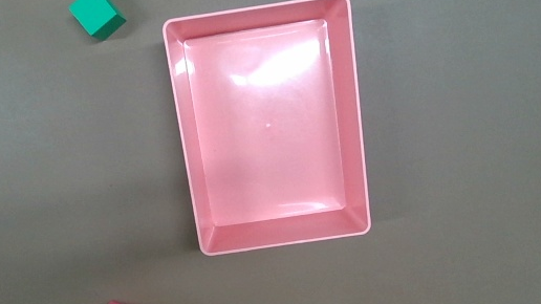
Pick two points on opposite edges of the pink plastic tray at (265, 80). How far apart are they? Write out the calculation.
True size ≈ 32.5 cm
Edges: (255, 8), (288, 243)
Apparent size = sqrt((288 - 255)^2 + (243 - 8)^2) = 237 px
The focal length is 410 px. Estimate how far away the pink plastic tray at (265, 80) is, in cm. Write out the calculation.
Distance from the camera = focal length * true size / apparent size = 410 * 32.5 / 237 = 56.2 cm
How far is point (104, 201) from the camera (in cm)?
66.1
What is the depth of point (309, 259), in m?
0.679
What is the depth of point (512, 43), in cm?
60.6
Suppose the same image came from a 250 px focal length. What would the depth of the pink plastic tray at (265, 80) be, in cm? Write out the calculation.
Distance from the camera = focal length * true size / apparent size = 250 * 32.5 / 237 = 34.3 cm
